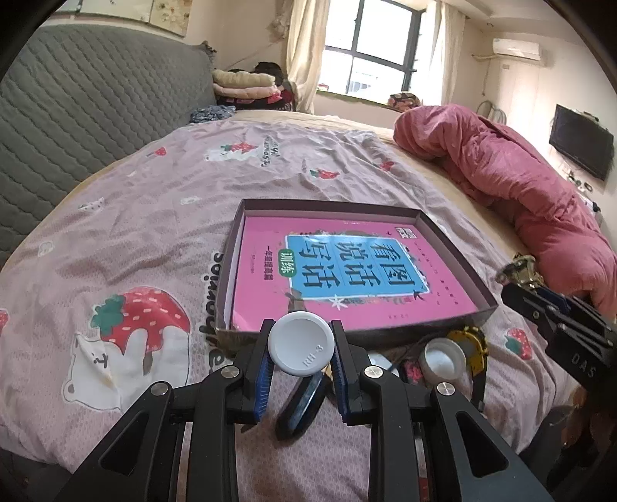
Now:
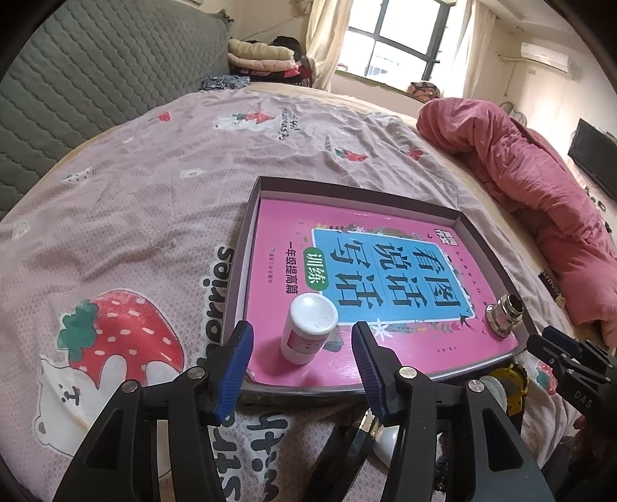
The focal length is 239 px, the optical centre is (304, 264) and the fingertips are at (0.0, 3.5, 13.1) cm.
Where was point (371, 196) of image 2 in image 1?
[338, 206]
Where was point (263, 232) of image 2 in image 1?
[247, 240]
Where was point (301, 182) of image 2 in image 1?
[278, 201]
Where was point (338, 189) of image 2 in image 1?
[309, 203]
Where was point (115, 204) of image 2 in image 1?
[131, 226]
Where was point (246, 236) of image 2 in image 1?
[233, 244]
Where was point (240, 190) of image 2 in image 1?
[229, 211]
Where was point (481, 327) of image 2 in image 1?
[435, 299]
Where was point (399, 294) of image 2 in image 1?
[355, 277]
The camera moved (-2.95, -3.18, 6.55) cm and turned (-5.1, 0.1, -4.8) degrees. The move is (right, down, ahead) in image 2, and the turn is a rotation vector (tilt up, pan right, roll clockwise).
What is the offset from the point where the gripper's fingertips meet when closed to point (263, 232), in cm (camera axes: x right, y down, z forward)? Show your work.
In image 1: (247, 240)
Lens distortion: small
Without the rotation = (247, 240) rotated by (5.1, -0.1, 4.8) degrees = (249, 213)
Parallax in y = 213 - 232 = -19 px
Pixels from centre = 213 - 264 = -51 px
Depth = (focal length × move down - pixels from centre × move ahead) / parallax = (239 × (-3.18) - (-51) × 6.55) / (-19) = (-760.02 - (-334.05)) / (-19) = -425.97 / (-19) = 22.4 cm
Right of the camera = (x - centre x) × depth / focal length = (263 - 304) × 22.4 / 239 = -3.8 cm
Down from the camera = (y - centre y) × depth / focal length = (232 - 264) × 22.4 / 239 = -3.0 cm
Offset = (right, down, depth) - fingertips = (-3.8, -3.0, 22.4) - (0.0, 3.5, 13.1) = (-3.8, -6.5, 9.3) cm
Is that point where the fingertips would close? no
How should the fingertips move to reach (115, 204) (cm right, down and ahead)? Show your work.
In image 1: (131, 226)
Lens distortion: too large to triangulate
Estimated depth ≈ 21.0 cm
Right of the camera ≈ -22.4 cm
Down from the camera ≈ -7.2 cm
Offset = (right, down, depth) - fingertips = (-22.4, -7.2, 21.0) - (0.0, 3.5, 13.1) = (-22.4, -10.7, 7.9) cm
Is that point where the fingertips would close? no
